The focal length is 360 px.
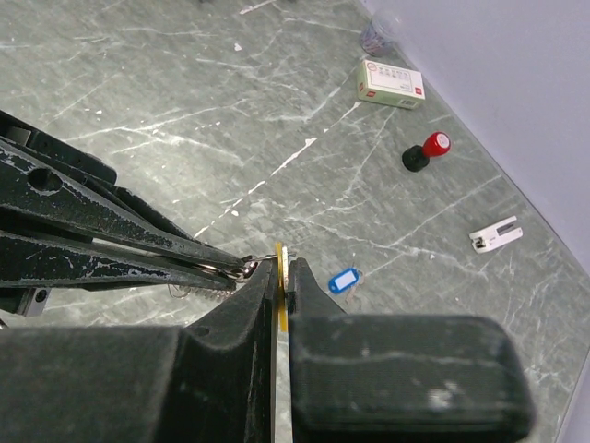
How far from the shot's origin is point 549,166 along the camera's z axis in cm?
64.0

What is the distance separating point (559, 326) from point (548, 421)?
0.16 m

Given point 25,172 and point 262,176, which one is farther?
point 262,176

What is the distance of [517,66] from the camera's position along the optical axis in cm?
57.7

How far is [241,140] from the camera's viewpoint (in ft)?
1.65

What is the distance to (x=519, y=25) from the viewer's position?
1.772ft

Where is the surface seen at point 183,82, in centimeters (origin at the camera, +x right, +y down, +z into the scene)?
(-16.1, -18.6, 49.3)

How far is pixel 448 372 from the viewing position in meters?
0.04

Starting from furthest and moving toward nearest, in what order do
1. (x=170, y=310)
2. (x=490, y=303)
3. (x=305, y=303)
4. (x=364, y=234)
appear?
(x=490, y=303) > (x=364, y=234) > (x=170, y=310) > (x=305, y=303)

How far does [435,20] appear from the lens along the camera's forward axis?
2.039ft

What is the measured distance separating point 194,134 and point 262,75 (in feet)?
0.48

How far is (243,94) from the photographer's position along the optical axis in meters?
0.52

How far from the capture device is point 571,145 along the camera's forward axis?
593 millimetres

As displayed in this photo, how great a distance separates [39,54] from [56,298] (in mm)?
293

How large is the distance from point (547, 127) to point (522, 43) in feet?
0.48

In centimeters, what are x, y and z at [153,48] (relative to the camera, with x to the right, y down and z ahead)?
(-20.2, -23.2, 48.9)

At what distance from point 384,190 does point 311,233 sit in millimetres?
151

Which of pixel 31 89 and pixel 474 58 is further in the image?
pixel 474 58

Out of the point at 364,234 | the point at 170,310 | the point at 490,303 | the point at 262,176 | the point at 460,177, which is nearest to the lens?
the point at 170,310

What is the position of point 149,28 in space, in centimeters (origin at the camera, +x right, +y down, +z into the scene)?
(-21.0, -26.3, 49.6)

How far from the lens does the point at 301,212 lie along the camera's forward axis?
0.51m

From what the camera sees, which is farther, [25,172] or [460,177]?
[460,177]

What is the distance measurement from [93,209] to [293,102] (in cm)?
46.2
